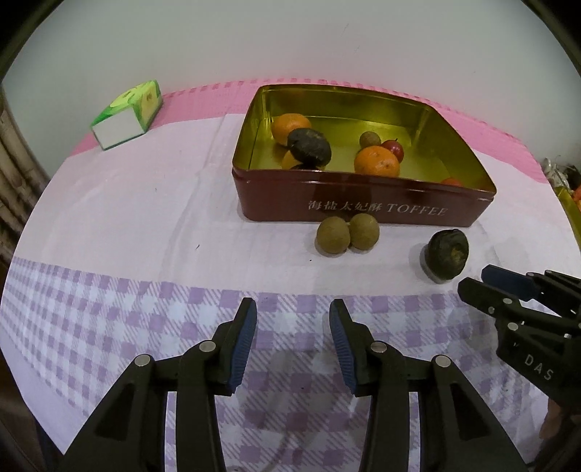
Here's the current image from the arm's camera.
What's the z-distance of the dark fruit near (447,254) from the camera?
0.137 meters
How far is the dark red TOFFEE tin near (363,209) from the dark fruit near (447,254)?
0.075 meters
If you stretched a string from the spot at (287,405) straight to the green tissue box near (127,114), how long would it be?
0.407 meters
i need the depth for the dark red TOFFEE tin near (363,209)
0.162 meters
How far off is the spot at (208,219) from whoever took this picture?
0.178 meters
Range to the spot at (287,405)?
0.110 meters
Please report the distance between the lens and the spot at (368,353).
0.074 meters
